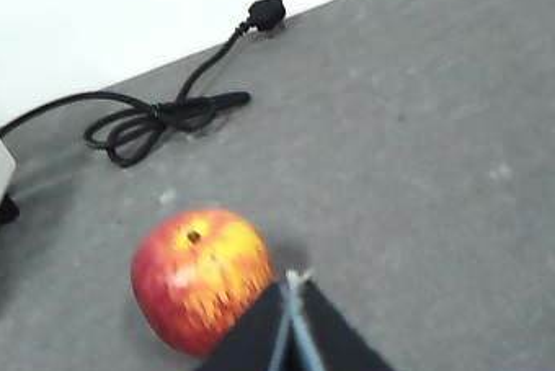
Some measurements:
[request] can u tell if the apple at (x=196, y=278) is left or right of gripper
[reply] left
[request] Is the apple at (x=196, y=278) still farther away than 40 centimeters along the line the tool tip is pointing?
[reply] nope
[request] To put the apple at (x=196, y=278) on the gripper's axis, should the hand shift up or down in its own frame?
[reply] down
